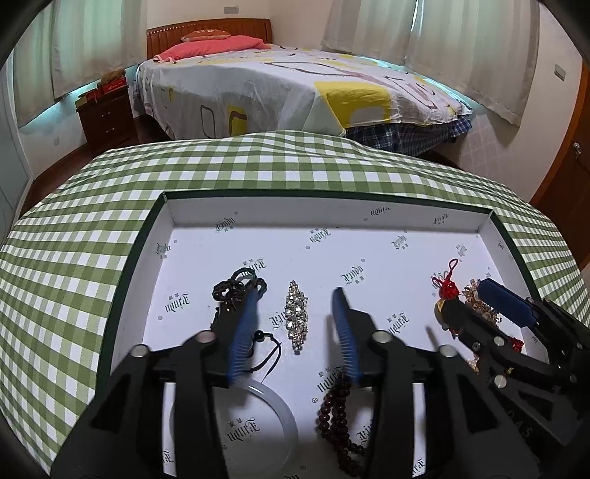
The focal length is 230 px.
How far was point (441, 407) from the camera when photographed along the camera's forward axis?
4.4cm

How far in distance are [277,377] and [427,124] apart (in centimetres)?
82.4

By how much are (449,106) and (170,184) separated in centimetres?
124.1

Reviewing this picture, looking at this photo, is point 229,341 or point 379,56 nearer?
point 229,341

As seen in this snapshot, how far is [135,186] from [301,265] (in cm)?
20.5

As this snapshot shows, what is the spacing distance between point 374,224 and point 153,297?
0.184 m

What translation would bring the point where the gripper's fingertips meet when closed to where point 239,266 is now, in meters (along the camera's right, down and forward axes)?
(-0.039, -0.014, 0.026)

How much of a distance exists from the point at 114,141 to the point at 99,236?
6.036 feet

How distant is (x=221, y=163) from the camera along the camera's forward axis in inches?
9.35

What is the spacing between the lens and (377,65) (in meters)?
1.130

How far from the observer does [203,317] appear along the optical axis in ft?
0.424

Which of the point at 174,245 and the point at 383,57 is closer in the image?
the point at 174,245

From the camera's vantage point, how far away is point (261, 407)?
0.097 metres

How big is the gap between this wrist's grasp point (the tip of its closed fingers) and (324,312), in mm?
25

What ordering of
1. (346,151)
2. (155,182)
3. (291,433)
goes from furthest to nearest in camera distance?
(346,151)
(155,182)
(291,433)

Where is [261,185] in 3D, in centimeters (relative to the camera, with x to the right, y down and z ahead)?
(-3.3, -5.2, 22.0)

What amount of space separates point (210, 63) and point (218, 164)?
1.702ft

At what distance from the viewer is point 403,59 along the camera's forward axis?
1098 millimetres

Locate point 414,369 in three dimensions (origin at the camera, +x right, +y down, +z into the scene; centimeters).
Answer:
(4.2, 4.6, 6.2)

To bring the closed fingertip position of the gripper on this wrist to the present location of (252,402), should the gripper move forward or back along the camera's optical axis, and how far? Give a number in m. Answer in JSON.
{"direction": "back", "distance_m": 0.032}

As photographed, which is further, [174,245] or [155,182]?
[155,182]

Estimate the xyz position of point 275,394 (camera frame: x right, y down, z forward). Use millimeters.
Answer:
(-10, 81, 98)

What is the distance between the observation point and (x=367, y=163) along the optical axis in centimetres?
24.8

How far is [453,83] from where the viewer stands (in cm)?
91.3

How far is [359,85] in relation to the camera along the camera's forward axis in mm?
353

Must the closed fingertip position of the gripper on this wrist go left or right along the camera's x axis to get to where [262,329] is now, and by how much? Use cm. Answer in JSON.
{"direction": "left", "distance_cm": 1.9}

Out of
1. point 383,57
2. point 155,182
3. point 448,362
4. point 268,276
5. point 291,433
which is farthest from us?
point 383,57
